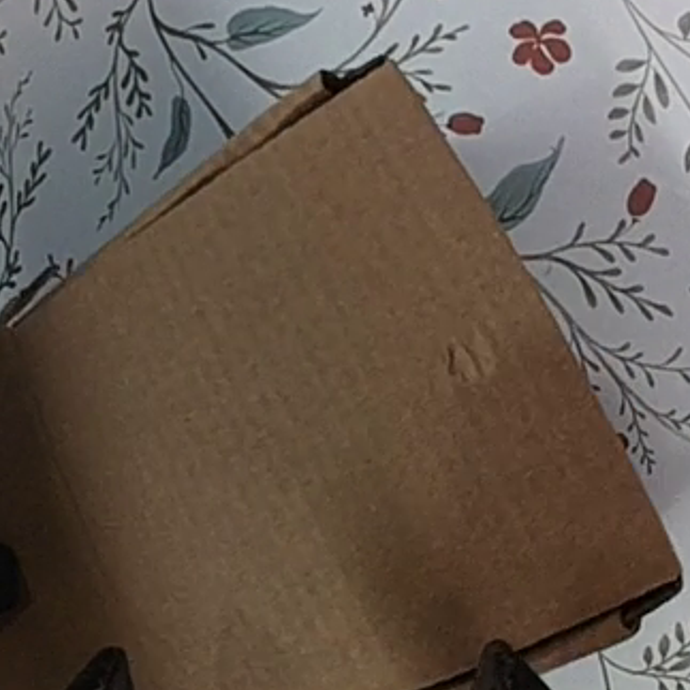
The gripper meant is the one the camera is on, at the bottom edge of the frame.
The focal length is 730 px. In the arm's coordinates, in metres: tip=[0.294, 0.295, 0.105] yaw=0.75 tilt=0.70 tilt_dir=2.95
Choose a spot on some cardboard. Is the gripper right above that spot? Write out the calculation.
Cardboard: at (293, 453)
Spot straight below the gripper: (368, 627)
Gap right in the image ≈ -0.013 m
Gap up in the image ≈ 0.030 m
Image right, in the arm's axes = (cos(yaw), sin(yaw)) = (cos(0.75), sin(0.75)) = (0.732, 0.682)
Image up, in the arm's axes = (-sin(yaw), cos(yaw)) = (-0.682, 0.732)
Move = gap right × image right + gap up × image up = -0.013 × (0.732, 0.682) + 0.030 × (-0.682, 0.732) = (-0.030, 0.013) m
New position = tip + move = (0.294, 0.295) + (-0.030, 0.013) = (0.264, 0.308) m
Distance to move = √((-0.030)² + 0.013²) = 0.033 m
Lined up (within 0.02 m)? 0.033 ≥ 0.02, so no
